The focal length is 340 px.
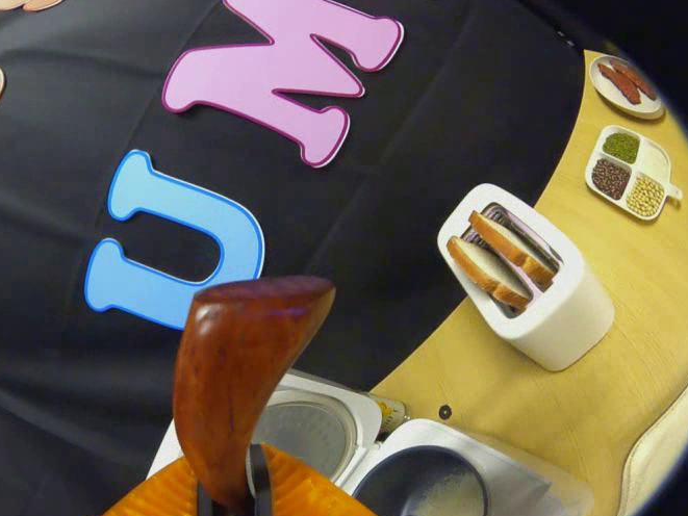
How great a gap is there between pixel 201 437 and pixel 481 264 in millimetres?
331

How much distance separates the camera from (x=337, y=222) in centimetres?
56.9

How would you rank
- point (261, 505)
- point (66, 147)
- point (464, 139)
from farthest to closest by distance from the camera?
point (464, 139) → point (66, 147) → point (261, 505)

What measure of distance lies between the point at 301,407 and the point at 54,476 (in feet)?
3.225

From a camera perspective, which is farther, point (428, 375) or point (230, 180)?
point (428, 375)

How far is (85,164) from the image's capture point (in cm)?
41.7

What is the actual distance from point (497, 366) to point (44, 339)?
33.18 inches

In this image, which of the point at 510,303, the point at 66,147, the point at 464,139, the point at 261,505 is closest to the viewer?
the point at 261,505

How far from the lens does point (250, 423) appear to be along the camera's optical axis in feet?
0.251

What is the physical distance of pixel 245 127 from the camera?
0.484 meters

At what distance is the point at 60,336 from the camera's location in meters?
0.458

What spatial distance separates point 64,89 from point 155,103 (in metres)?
0.190

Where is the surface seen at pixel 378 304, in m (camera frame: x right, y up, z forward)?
(0.068, -0.097, 0.632)

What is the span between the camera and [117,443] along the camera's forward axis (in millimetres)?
535

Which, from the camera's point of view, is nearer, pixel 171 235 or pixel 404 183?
pixel 171 235

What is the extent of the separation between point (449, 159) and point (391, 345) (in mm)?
422

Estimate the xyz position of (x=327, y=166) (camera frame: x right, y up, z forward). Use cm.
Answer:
(-1.9, 16.9, 53.6)

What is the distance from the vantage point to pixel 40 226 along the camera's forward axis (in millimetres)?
409

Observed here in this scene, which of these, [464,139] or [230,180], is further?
[464,139]

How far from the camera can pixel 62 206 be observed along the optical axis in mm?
418

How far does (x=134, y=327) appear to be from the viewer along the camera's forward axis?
19.90 inches

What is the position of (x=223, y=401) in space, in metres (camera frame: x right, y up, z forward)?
(-0.027, -0.039, 0.070)

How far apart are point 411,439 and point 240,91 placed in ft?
1.934
